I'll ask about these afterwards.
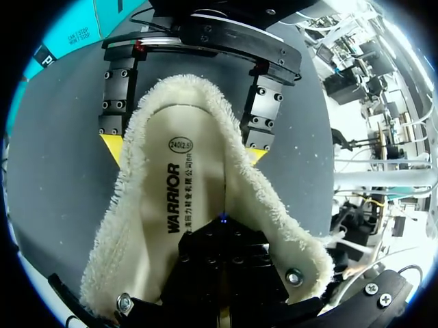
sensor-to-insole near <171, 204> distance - 9.5 centimetres
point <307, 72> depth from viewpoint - 21.1 centimetres
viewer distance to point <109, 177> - 9.6 centimetres
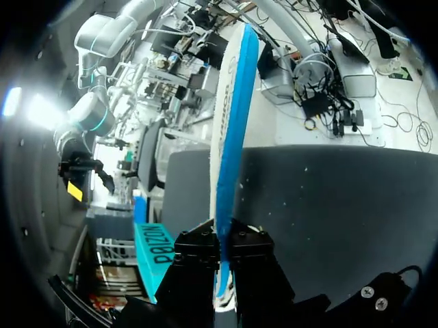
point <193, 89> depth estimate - 168.2 centimetres
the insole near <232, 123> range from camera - 6.3 centimetres
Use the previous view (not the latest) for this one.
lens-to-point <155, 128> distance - 9.1 centimetres
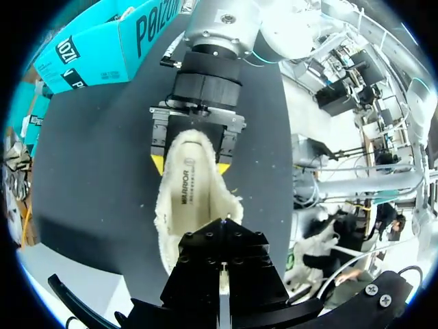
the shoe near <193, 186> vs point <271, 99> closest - The shoe near <193, 186>
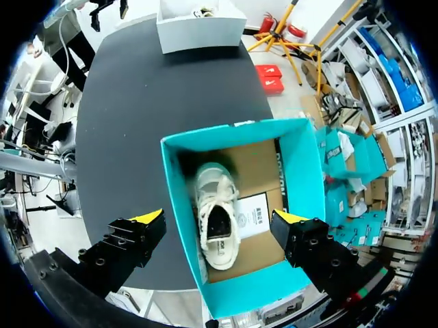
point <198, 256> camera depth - 25.1 centimetres
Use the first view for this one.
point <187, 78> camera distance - 7.6 centimetres
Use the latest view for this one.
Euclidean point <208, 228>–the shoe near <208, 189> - 8.4 centimetres
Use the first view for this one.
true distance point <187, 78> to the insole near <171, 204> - 8.6 centimetres
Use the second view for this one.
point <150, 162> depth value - 123.4 centimetres
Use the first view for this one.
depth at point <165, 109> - 9.2 centimetres
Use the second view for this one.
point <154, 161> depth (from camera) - 120.2 centimetres
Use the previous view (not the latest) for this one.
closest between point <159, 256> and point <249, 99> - Point <159, 256>
